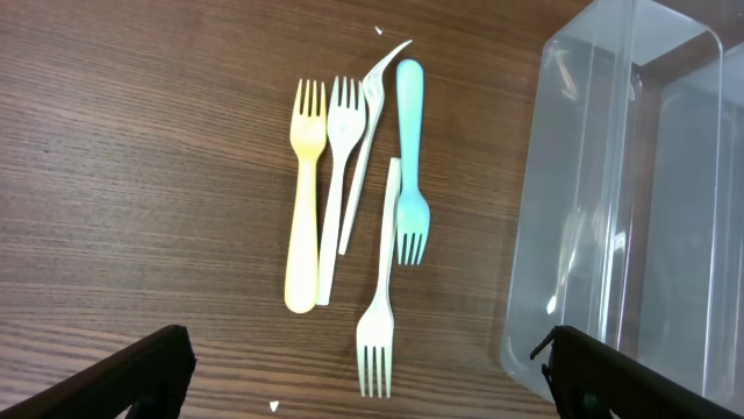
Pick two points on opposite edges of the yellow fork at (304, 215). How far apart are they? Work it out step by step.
Physical size: about 15.9 cm
Edge pixels: (301, 312), (310, 89)
Size in the image = sqrt((310 - 301)^2 + (312 - 89)^2) = 223 px
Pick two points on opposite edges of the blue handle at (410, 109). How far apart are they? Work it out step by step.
Physical size: about 10.0 cm
Edge pixels: (410, 59), (410, 186)
Size in the image = 186 - 59 = 127 px
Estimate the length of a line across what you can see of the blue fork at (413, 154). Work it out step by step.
Physical size: about 15.6 cm
Edge pixels: (413, 61), (413, 263)
Size in the image = 263 - 61 = 202 px
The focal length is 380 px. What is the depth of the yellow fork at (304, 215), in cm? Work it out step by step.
Distance = focal length * physical size / size in the image = 380 * 15.9 / 223 = 27.1 cm
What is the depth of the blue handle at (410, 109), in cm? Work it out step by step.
Distance = focal length * physical size / size in the image = 380 * 10.0 / 127 = 29.9 cm
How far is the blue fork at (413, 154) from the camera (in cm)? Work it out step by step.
Distance = focal length * physical size / size in the image = 380 * 15.6 / 202 = 29.3 cm
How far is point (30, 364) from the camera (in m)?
0.214
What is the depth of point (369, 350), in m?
0.262
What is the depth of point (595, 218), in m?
0.229
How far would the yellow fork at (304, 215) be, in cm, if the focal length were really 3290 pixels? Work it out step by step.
Distance = focal length * physical size / size in the image = 3290 * 15.9 / 223 = 234.6 cm
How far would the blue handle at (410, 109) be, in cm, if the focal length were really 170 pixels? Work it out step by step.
Distance = focal length * physical size / size in the image = 170 * 10.0 / 127 = 13.4 cm
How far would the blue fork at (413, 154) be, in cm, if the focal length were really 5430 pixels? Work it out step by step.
Distance = focal length * physical size / size in the image = 5430 * 15.6 / 202 = 419.3 cm
